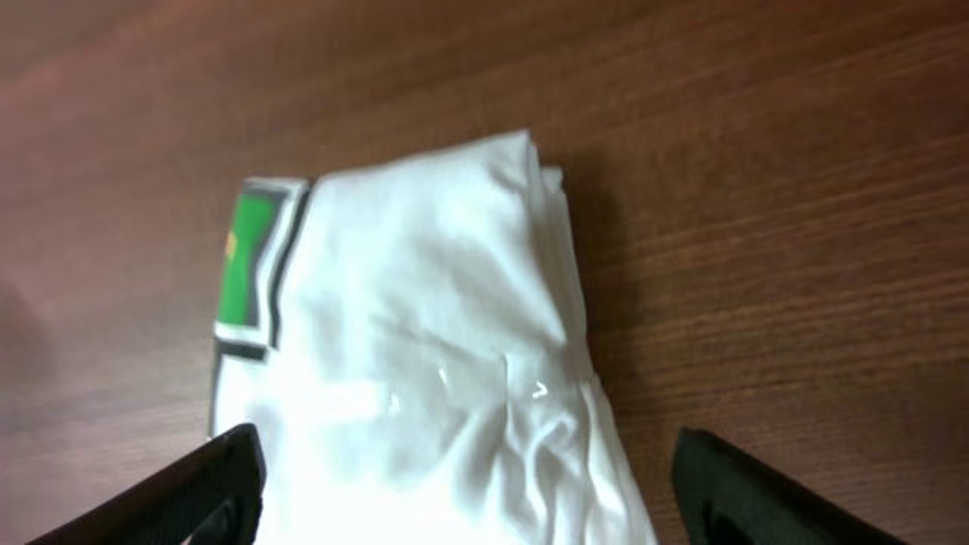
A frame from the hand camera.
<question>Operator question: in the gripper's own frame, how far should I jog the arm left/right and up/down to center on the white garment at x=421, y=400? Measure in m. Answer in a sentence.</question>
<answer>The alignment correction needed for the white garment at x=421, y=400 in the gripper's frame is 0.019 meters to the left and 0.034 meters down.</answer>
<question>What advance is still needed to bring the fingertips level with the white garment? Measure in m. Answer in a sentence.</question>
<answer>The gripper's remaining advance to be level with the white garment is 0.057 meters.</answer>
